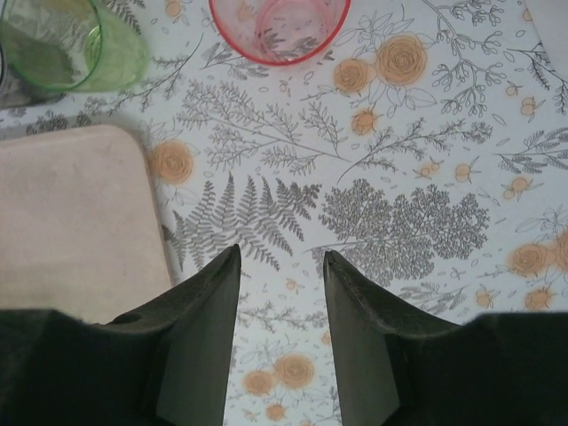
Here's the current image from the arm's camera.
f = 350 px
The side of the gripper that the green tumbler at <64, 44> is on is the left.
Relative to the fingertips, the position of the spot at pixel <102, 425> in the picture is lower.
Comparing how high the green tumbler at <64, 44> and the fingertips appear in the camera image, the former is higher.
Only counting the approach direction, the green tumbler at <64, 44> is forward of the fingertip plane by 23 centimeters.
